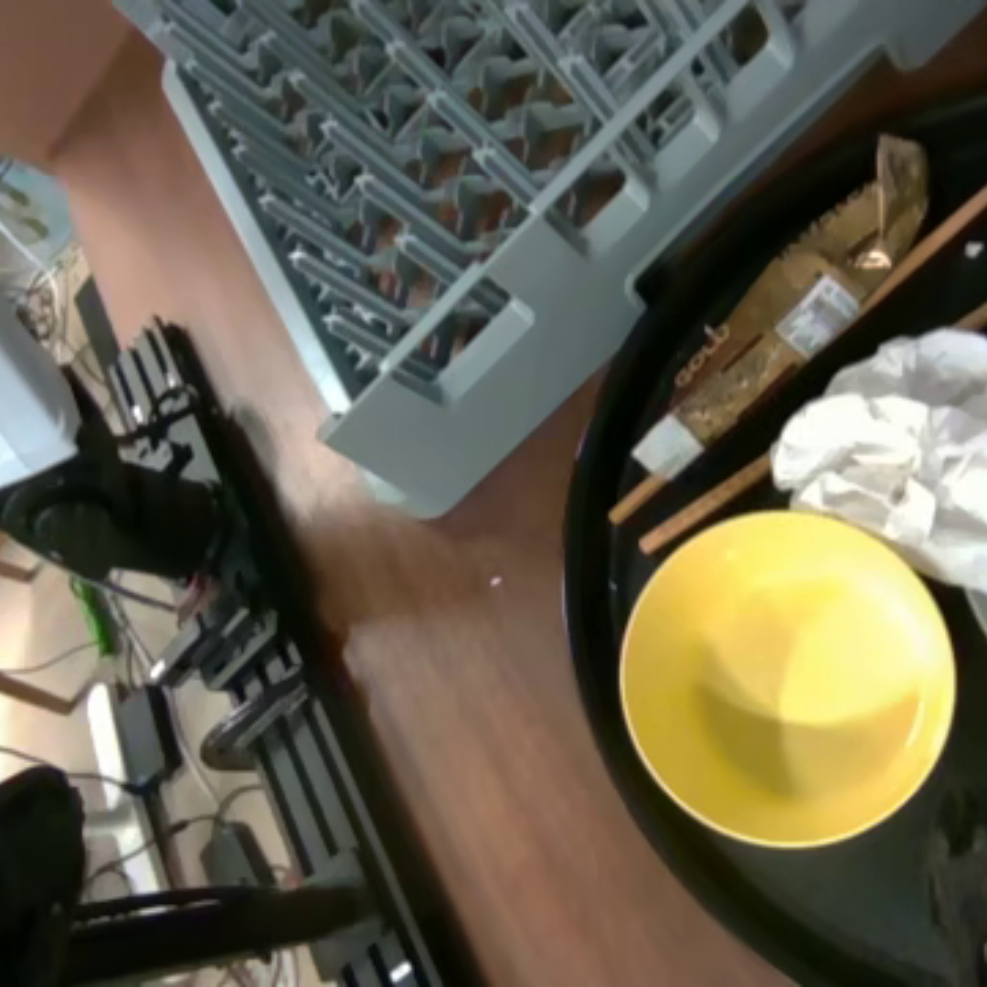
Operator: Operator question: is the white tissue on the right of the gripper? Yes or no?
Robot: Yes.
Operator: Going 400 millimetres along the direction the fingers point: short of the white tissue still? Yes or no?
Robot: No.
